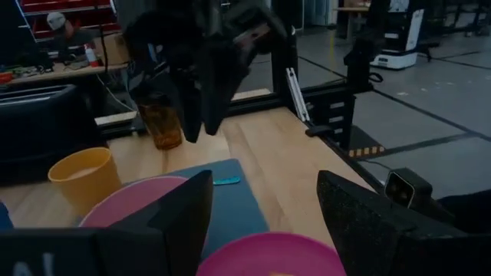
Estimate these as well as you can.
The orange cup lies roughly 307 mm from the fingertips.
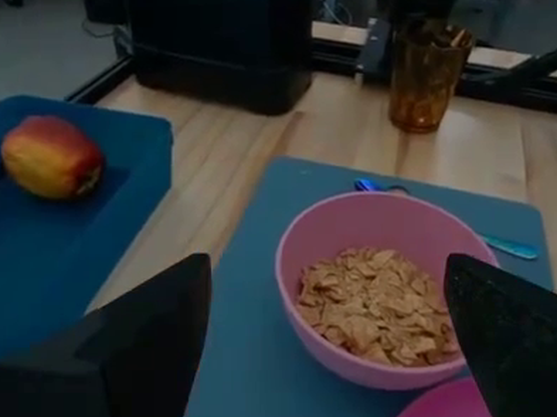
The bowl at (357, 220) lies roughly 267 mm from the fingertips.
